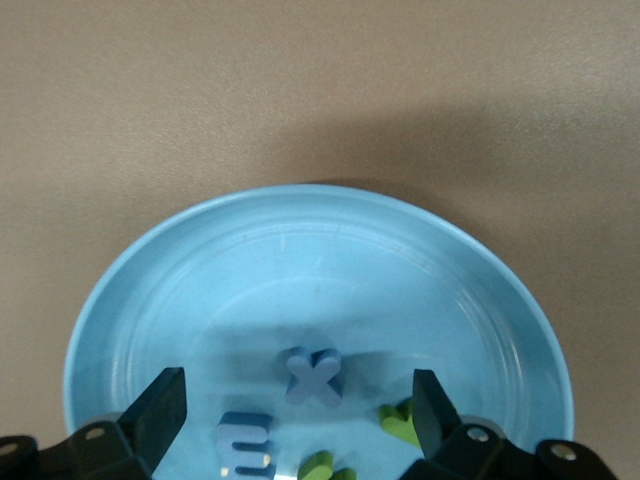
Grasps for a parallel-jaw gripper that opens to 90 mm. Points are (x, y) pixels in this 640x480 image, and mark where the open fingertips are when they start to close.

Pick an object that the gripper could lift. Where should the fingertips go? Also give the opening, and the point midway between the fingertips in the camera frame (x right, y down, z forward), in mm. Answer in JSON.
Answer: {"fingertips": [[264, 370], [367, 378]], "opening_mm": 45, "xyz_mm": [-3, 57, 169]}

